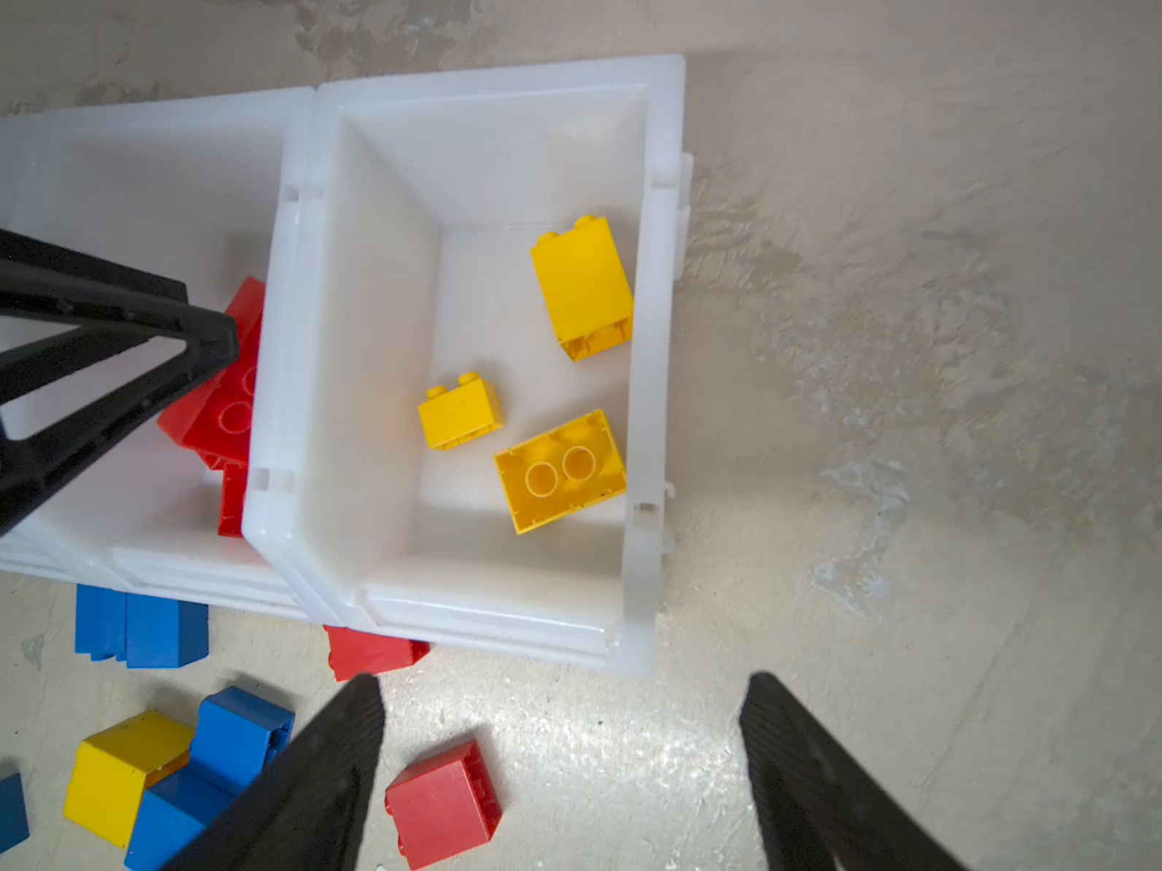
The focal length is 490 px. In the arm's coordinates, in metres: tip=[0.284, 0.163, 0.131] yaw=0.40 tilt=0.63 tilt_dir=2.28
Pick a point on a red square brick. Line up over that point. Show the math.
Red square brick: at (442, 803)
Where the gripper would land: (606, 617)
Error right in the picture ≈ -0.074 m
Error up in the picture ≈ -0.080 m
Picture right, in the arm's axes = (cos(yaw), sin(yaw)) = (cos(0.40), sin(0.40)) = (0.921, 0.389)
Picture up, in the arm's axes = (-sin(yaw), cos(yaw)) = (-0.389, 0.921)
Move = error right × picture right + error up × picture up = -0.074 × (0.921, 0.389) + (-0.080) × (-0.389, 0.921) = (-0.037, -0.102) m
New position = tip + move = (0.284, 0.163) + (-0.037, -0.102) = (0.247, 0.061) m
Length of the move = √((-0.037)² + (-0.102)²) = 0.109 m
Lined up before moving (within 0.02 m)? 0.109 ≥ 0.02, so no
